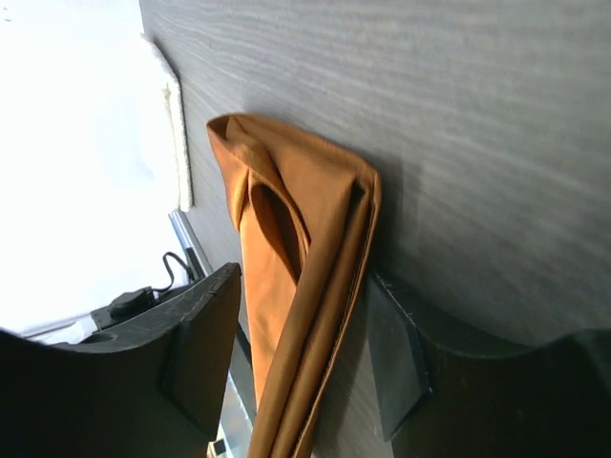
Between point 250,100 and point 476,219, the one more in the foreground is point 476,219.
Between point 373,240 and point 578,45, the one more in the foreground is point 578,45.
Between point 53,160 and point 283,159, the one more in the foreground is point 283,159.
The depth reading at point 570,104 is 0.074 metres.
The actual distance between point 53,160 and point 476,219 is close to 0.731 metres.
